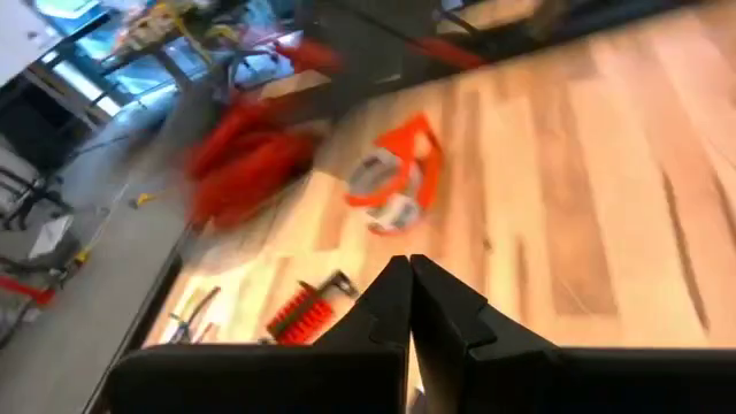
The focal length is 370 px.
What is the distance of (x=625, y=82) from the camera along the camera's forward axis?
1.297ft

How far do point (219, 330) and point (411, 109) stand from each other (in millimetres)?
387

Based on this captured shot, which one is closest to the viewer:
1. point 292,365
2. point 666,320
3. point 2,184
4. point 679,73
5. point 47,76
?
point 292,365

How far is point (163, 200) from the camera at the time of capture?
2.769 m

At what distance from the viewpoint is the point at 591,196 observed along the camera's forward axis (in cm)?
33.4

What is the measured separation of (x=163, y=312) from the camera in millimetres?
508

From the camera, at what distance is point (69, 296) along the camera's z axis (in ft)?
8.277

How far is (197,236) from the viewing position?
58.4cm

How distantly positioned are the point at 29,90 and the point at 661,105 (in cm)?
506.2

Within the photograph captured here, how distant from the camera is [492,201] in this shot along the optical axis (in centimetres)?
37.8

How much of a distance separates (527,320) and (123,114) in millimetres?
5508

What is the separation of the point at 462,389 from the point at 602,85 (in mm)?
452

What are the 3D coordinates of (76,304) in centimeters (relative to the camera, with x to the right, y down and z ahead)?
(-193.6, 61.5, 241.7)

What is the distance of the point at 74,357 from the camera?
206.0 cm

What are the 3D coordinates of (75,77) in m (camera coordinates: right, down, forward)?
(-3.217, -1.446, 4.000)

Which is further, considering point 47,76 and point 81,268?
point 47,76

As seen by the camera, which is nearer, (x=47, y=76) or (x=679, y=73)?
(x=679, y=73)
